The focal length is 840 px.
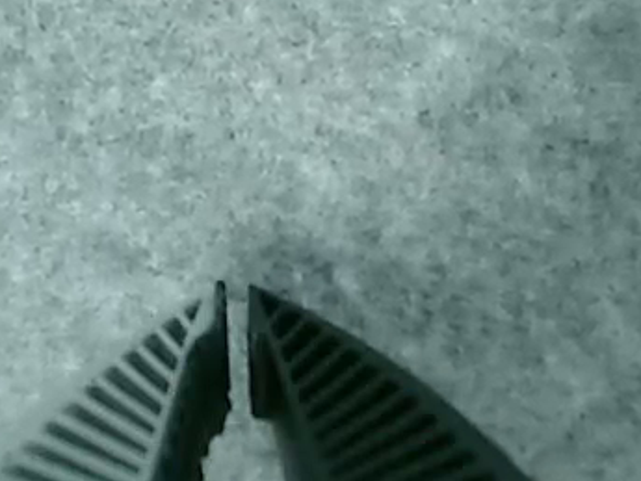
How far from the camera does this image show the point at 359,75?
136 millimetres

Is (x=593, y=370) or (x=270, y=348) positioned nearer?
(x=270, y=348)

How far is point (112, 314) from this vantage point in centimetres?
13.8

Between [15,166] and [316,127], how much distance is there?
49 millimetres

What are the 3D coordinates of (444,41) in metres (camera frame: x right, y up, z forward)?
(0.021, 0.033, 0.137)

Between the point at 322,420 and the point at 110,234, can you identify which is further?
the point at 110,234

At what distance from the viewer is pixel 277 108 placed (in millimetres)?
136

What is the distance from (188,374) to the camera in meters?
0.106

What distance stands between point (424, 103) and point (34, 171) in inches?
2.54

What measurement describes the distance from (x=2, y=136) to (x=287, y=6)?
50 millimetres

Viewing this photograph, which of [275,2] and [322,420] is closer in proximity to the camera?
[322,420]

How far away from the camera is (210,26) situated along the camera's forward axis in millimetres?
134

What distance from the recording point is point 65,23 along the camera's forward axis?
132 mm

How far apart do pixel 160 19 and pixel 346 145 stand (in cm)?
3.7

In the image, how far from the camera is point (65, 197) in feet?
0.445

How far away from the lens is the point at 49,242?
13.6cm

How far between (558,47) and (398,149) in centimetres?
3.2

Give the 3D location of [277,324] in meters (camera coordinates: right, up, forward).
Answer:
(-0.006, -0.012, 0.118)

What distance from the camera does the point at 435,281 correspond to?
141 millimetres

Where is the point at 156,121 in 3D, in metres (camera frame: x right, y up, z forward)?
(-0.027, 0.019, 0.135)

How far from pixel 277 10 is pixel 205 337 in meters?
0.055
